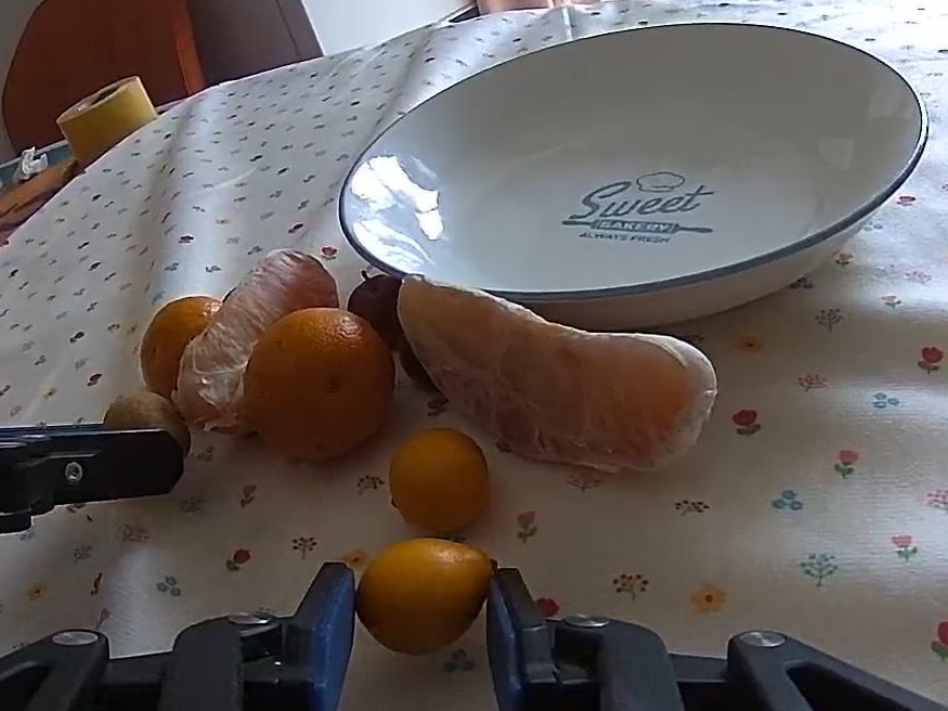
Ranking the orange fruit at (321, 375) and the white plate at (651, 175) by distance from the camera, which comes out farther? the white plate
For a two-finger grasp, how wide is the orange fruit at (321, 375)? 4.3 cm
